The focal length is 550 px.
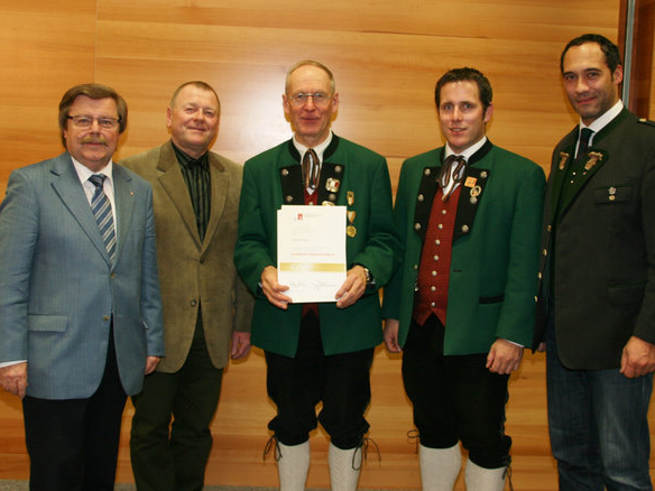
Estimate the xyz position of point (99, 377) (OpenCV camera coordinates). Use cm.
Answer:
(-82, 47, 197)

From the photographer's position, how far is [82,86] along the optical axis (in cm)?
201

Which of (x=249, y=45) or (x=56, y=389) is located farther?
(x=249, y=45)

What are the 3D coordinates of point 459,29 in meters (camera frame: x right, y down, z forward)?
(0.79, -1.30, 3.26)

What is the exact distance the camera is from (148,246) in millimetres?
2237

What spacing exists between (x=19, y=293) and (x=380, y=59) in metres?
2.33

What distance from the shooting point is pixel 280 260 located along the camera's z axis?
2.19 m

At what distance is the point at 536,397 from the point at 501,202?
176 centimetres

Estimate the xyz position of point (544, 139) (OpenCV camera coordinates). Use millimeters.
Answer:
(1331, -650, 3320)

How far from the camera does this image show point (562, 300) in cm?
205

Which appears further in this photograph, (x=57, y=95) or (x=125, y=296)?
(x=57, y=95)

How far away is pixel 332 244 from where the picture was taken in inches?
85.8

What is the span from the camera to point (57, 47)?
321 centimetres

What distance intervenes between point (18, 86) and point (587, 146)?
3083 millimetres

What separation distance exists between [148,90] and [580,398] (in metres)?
2.78

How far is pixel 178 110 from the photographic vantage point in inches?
97.7

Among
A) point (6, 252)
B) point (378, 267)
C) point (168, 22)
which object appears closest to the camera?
point (6, 252)

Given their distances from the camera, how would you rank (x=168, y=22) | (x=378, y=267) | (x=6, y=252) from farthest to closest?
(x=168, y=22) > (x=378, y=267) > (x=6, y=252)

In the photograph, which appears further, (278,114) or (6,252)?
(278,114)

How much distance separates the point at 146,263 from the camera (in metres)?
2.24

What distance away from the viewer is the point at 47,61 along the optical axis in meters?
3.22

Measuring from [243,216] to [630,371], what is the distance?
162 centimetres

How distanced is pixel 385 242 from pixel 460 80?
724mm
